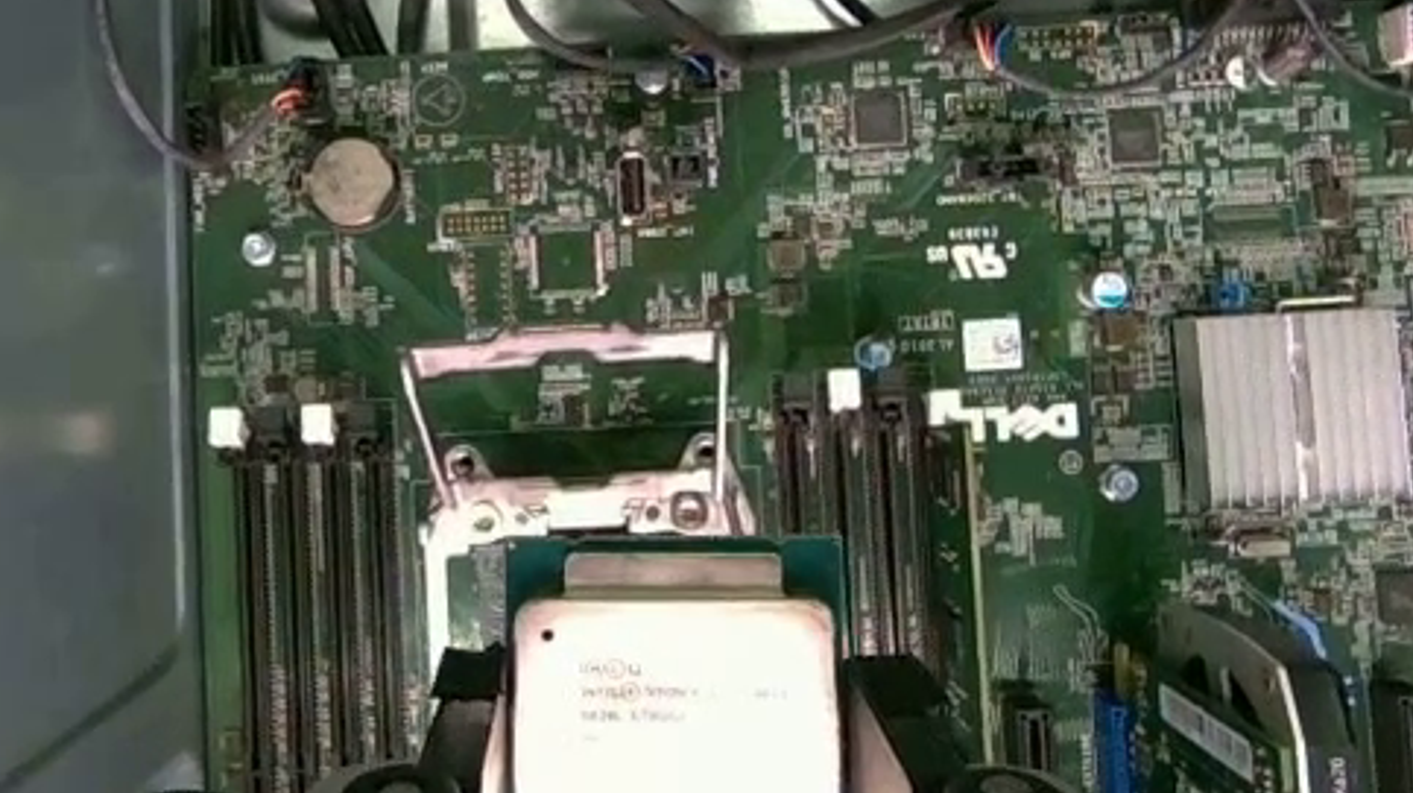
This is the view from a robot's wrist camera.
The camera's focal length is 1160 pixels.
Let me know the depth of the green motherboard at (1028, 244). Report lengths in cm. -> Approx. 26.5 centimetres.
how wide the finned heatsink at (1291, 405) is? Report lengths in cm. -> Approx. 4.6 centimetres.
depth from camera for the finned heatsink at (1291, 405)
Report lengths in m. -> Approx. 0.249 metres.
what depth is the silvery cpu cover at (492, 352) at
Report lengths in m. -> Approx. 0.217 metres.
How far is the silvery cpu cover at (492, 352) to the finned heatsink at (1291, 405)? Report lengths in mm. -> Approx. 175 millimetres.
